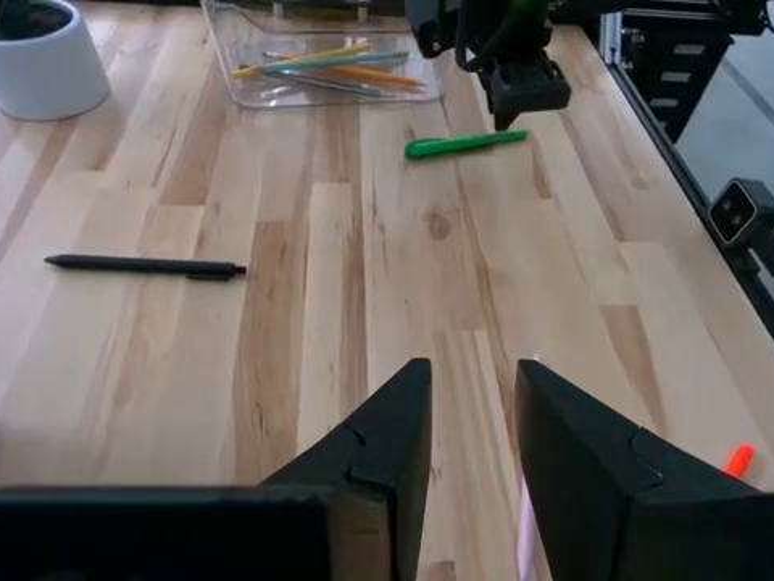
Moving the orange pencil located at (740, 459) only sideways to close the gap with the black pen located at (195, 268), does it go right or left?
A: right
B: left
B

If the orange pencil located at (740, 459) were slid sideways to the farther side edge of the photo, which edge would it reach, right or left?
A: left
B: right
A

